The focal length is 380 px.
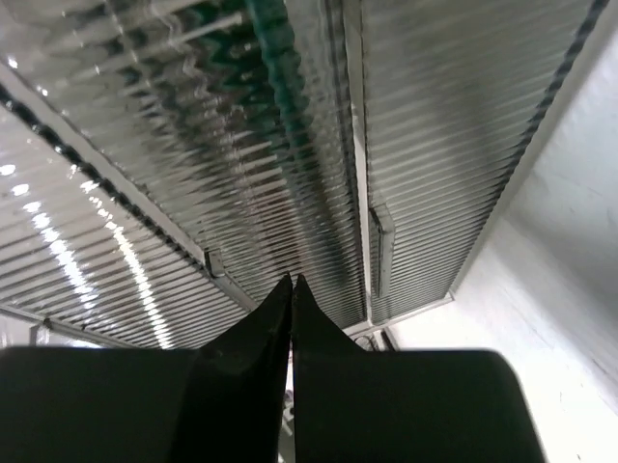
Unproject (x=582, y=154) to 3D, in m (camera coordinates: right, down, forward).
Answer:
(0.073, -0.022, 0.100)

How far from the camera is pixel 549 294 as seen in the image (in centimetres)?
13.9

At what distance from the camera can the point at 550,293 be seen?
0.138m

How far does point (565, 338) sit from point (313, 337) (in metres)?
0.110

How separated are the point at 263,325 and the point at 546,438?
0.180 metres

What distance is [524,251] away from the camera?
14.5 cm

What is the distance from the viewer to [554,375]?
0.514ft

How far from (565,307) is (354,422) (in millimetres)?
135

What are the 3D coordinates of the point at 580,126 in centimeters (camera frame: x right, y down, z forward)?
(7.1, -2.9, 9.7)

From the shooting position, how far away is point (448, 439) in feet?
0.098

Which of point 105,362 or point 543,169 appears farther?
point 543,169

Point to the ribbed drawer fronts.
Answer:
(435, 145)

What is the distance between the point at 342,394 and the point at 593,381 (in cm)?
14.5

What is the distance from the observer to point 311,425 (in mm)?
30

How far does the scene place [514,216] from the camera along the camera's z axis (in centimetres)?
14.5

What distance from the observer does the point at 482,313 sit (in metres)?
0.212

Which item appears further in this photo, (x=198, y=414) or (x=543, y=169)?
(x=543, y=169)

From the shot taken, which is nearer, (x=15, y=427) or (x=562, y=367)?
(x=15, y=427)
